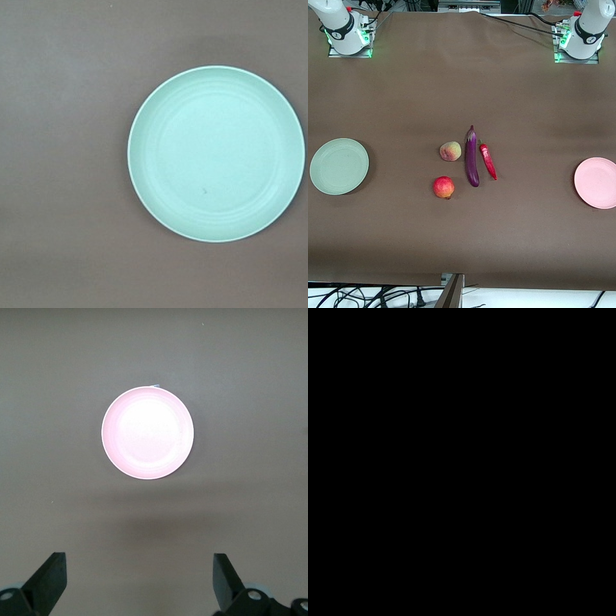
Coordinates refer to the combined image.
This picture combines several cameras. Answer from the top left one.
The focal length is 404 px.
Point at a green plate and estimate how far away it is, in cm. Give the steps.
Pixel: (216, 152)
Endpoints: (127, 154), (305, 154)
Size in the image = 305 - 127 = 178 px
Real size ≈ 22.9 cm
Depth = focal length · real size / size in the image = 404 · 22.9 / 178 = 52.0 cm
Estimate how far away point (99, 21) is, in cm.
51.6
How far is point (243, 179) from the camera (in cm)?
53.3
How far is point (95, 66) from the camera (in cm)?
52.5
